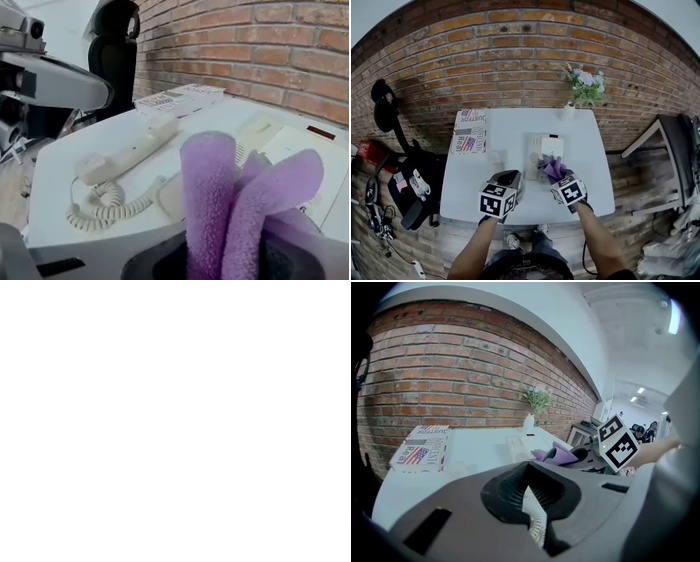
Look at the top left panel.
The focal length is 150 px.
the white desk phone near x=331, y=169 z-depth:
99mm
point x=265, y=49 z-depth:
349mm
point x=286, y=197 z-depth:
61mm
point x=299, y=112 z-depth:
331mm
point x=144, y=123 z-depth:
424mm
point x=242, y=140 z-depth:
188mm
